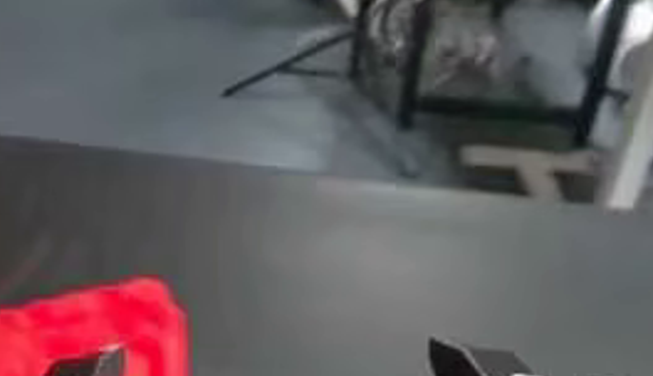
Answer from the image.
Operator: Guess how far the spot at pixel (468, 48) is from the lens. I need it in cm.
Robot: 273.1 cm
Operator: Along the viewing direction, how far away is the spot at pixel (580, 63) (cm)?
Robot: 285.9 cm
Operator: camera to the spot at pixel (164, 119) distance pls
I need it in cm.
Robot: 220.4 cm
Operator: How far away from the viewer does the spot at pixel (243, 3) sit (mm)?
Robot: 3054 mm
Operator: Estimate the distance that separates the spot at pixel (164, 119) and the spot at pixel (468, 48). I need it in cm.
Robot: 108.4 cm
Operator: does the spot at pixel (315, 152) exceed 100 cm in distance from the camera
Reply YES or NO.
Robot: YES
